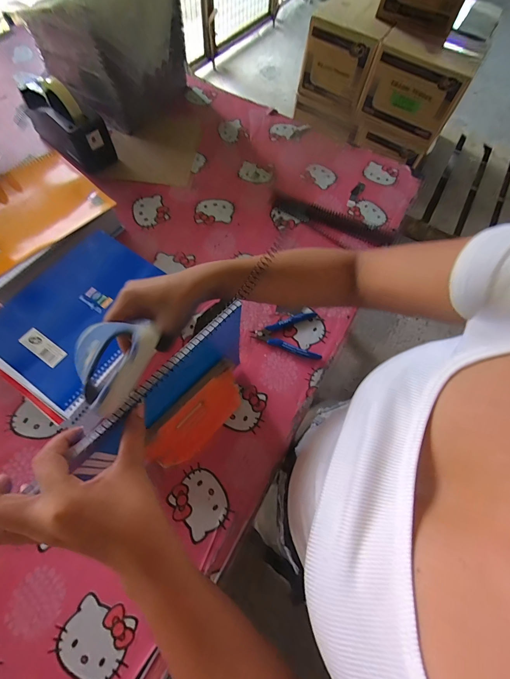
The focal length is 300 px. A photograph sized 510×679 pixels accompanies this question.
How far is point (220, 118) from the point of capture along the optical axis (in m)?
0.775

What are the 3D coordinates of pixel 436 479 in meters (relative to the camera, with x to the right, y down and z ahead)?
(0.108, 0.084, 0.180)

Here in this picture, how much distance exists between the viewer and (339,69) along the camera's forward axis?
146.7 centimetres

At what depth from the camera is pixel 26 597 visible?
0.366 metres

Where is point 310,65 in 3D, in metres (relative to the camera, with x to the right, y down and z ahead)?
(0.278, -1.367, 1.504)

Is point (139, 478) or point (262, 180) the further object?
point (262, 180)

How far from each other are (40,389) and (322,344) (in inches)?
16.82

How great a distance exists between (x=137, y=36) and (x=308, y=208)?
1.501ft

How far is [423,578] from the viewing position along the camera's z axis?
6.07 inches

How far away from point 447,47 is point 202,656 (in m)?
1.997

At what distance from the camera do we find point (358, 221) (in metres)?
0.633

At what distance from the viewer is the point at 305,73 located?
154.7cm

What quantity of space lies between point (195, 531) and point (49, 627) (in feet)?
0.622

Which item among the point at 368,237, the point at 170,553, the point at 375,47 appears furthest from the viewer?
the point at 375,47

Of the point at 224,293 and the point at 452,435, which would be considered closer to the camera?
the point at 452,435

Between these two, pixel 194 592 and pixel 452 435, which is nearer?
pixel 452 435

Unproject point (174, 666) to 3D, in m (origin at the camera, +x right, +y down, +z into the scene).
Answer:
(-0.060, 0.245, 0.226)

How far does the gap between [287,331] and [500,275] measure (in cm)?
34.2

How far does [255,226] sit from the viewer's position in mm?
619

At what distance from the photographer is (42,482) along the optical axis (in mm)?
216

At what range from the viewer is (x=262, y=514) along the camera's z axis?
0.559 m

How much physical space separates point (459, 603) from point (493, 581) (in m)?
0.019

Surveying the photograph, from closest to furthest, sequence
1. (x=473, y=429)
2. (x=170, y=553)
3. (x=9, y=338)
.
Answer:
(x=473, y=429) < (x=170, y=553) < (x=9, y=338)
